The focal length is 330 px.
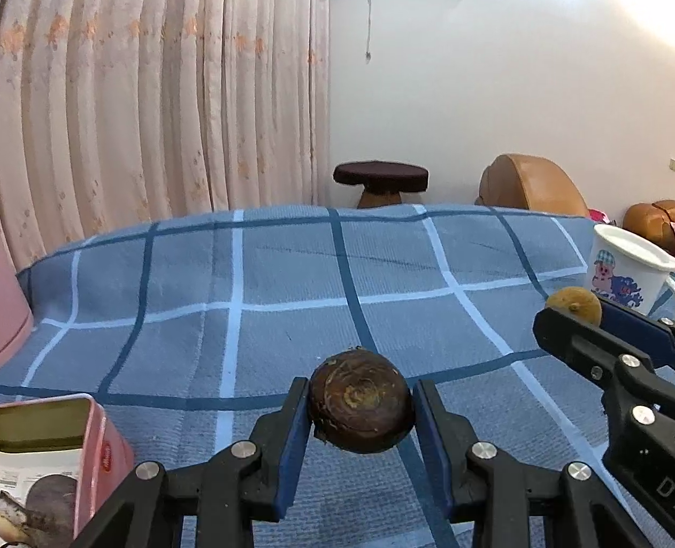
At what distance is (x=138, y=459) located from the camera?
0.483 ft

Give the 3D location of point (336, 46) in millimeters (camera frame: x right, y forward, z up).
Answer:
(-39, 2088, 1758)

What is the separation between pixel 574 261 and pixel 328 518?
15.68 inches

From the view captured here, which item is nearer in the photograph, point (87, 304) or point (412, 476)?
point (412, 476)

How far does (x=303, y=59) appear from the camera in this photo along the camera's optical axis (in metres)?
1.84

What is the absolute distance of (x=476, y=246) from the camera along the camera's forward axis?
34.3 cm

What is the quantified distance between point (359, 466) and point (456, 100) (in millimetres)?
2479

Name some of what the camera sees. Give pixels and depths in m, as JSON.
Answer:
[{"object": "open pink tin", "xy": [106, 448], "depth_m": 0.119}, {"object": "dark brown round fruit", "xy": [360, 409], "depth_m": 0.099}, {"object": "blue checked cloth", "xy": [277, 309], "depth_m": 0.282}]

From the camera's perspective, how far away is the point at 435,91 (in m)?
2.06

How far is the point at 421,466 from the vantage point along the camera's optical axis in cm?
15.1

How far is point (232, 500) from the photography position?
0.06 m

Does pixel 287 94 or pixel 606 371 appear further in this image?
pixel 287 94

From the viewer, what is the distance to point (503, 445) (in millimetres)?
155

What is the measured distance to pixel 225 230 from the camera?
33.2cm

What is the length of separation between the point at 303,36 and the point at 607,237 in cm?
221.8

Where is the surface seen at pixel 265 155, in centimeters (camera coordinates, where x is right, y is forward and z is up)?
(-41.8, 176.7, 67.8)

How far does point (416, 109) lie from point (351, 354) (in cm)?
248.1

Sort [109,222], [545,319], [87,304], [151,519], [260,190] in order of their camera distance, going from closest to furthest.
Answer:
[151,519], [545,319], [87,304], [109,222], [260,190]
